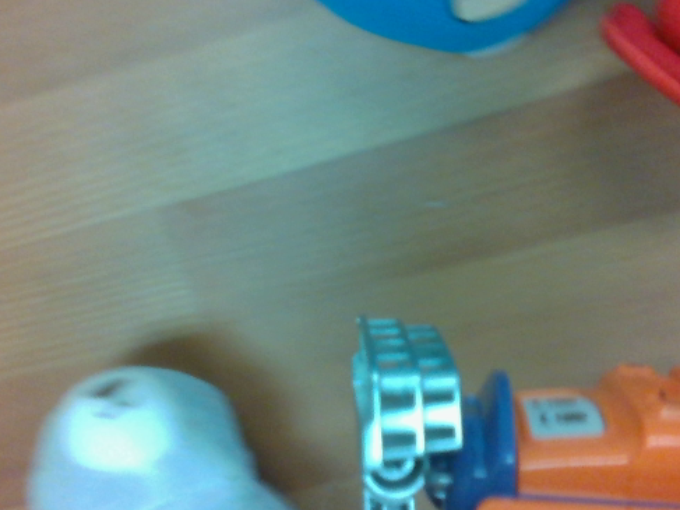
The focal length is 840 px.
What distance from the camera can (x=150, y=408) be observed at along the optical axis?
0.727 feet

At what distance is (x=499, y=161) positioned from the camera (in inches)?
9.74

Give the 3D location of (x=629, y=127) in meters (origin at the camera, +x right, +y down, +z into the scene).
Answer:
(0.083, -0.036, 0.241)

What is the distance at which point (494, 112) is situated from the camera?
24.4cm

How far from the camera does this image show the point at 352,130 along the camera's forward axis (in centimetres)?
24.9

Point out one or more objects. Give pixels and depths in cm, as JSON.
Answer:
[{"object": "toy car", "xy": [610, 475], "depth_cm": 12.7}, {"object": "grey plush animal", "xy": [151, 485], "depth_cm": 21.9}]

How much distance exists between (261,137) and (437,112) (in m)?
0.053

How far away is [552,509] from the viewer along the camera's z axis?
12.4 centimetres

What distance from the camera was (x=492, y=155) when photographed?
24.7 centimetres

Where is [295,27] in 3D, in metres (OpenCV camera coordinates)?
(-0.013, -0.066, 0.243)

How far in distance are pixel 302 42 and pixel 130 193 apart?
7.0 centimetres

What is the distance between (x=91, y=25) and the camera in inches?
9.80

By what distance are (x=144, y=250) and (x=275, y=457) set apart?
7.7 cm

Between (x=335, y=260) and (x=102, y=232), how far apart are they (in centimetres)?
7.3

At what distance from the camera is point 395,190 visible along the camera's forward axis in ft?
0.828
